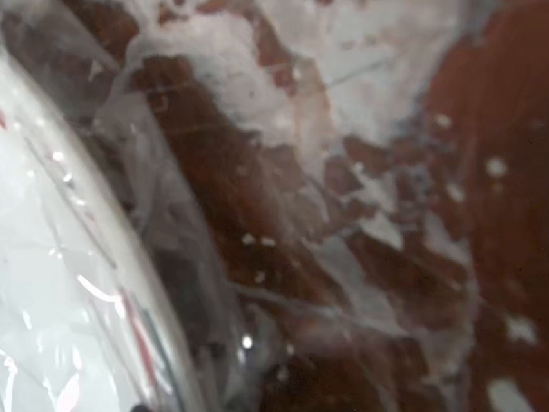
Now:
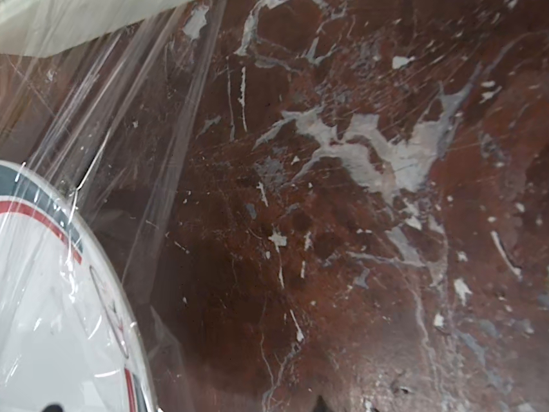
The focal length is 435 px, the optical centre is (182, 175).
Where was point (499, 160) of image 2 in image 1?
out of view
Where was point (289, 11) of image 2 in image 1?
out of view
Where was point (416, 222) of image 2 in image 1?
[388, 228]
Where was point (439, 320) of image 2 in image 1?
out of view
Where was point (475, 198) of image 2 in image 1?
out of view
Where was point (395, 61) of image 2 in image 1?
out of view
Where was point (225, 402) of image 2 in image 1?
out of view
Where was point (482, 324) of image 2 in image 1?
out of view
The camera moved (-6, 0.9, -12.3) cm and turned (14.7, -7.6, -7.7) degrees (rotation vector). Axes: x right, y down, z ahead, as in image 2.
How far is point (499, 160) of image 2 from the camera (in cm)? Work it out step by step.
Match in image 1: out of view, so can't triangulate
Depth ≈ 15.6 cm
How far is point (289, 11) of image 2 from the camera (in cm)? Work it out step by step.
Match in image 1: out of view, so can't triangulate
Depth ≈ 21.3 cm
